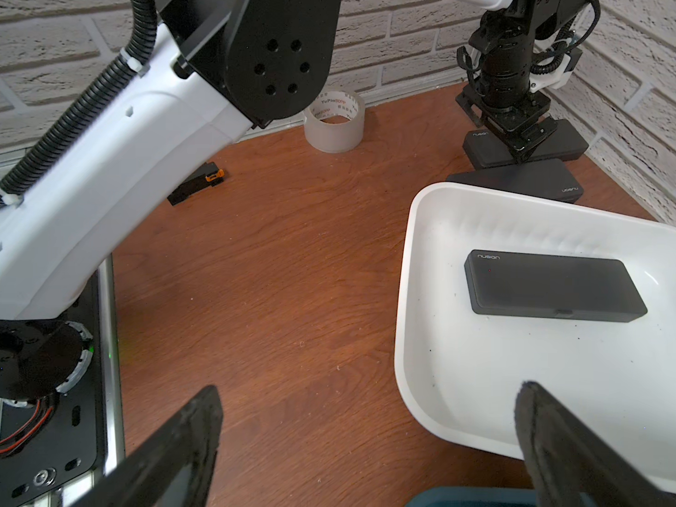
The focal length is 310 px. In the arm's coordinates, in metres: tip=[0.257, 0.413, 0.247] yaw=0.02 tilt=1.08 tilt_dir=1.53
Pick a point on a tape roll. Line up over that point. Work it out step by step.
Tape roll: pixel (333, 138)
Going straight down, the gripper lands at: (344, 440)
Error right in the picture ≈ -0.040 m
Error up in the picture ≈ 0.357 m
Picture right, in the arm's axes = (cos(yaw), sin(yaw)) = (cos(0.02), sin(0.02)) = (1.000, 0.020)
Picture up, in the arm's axes = (-sin(yaw), cos(yaw)) = (-0.020, 1.000)
Move = error right × picture right + error up × picture up = -0.040 × (1.000, 0.020) + 0.357 × (-0.020, 1.000) = (-0.047, 0.356) m
Target = tip + move = (0.257, 0.413) + (-0.047, 0.356) = (0.210, 0.769) m
Length of the move = √((-0.047)² + 0.356²) = 0.359 m
Lined up before moving (within 0.02 m)? 0.359 ≥ 0.02, so no
